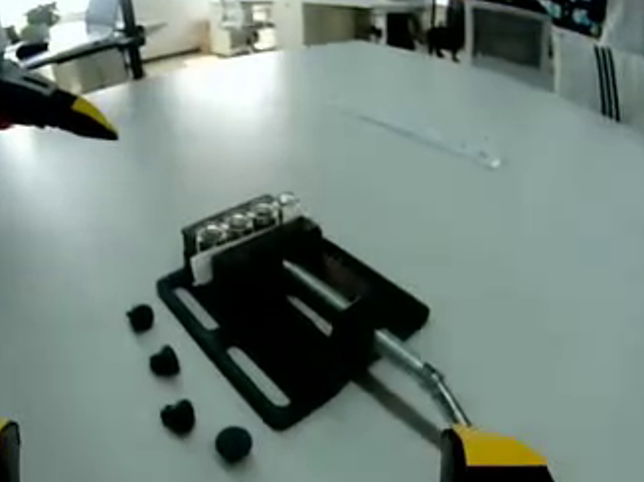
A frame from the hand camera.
Quick one: depth of the surface at x=494, y=159? In inches, please.
21.2 in
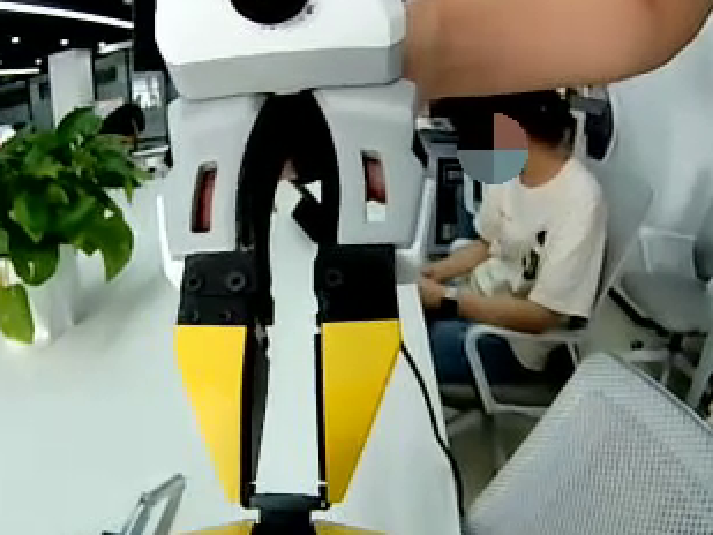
Quick one: depth of the surface at x=26, y=323? In inches, please.
20.4 in
